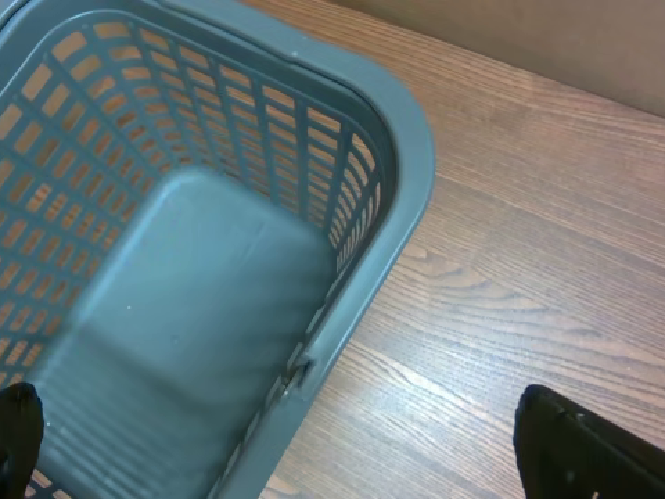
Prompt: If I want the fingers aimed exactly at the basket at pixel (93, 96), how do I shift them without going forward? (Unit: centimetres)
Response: left by 14.6 centimetres and up by 2.5 centimetres

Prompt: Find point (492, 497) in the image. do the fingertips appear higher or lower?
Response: higher

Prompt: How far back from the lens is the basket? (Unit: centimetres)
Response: approximately 36.4 centimetres

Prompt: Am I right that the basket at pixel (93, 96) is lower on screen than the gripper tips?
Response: no

